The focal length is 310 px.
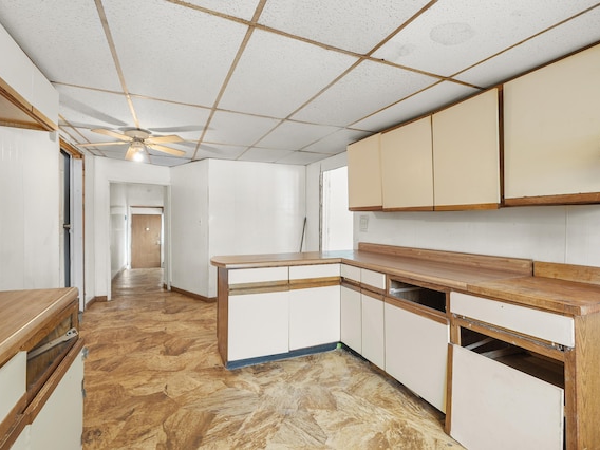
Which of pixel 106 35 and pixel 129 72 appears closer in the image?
pixel 106 35

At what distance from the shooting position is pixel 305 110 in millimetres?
2789

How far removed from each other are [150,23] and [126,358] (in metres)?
2.86

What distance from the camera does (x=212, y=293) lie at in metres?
5.06

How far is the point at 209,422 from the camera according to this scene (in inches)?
80.3

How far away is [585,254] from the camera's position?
1.82 m

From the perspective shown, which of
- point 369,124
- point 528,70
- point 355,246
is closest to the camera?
point 528,70

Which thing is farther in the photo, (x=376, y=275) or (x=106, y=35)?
(x=376, y=275)

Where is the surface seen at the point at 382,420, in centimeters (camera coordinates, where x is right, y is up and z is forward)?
(55, -130, 201)

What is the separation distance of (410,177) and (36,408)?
275cm

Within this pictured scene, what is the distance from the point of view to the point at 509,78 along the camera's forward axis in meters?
2.09

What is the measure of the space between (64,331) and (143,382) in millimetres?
1322

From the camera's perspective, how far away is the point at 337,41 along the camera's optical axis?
1.71 m

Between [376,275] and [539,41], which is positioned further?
[376,275]

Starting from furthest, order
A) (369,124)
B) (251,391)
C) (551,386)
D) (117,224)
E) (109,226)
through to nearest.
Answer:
(117,224) > (109,226) > (369,124) > (251,391) > (551,386)

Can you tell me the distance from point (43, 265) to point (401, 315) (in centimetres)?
265

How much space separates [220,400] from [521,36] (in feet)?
9.83

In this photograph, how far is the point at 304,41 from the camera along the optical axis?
1721 mm

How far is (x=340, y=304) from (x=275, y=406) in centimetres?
114

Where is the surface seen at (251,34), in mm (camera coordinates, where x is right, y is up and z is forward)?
(-258, 1036, 1676)

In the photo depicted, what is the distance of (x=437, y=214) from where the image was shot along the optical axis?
9.47 ft

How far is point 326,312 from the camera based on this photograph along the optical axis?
301 cm

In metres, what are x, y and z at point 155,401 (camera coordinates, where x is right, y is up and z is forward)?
(-1.05, -1.30, 2.28)
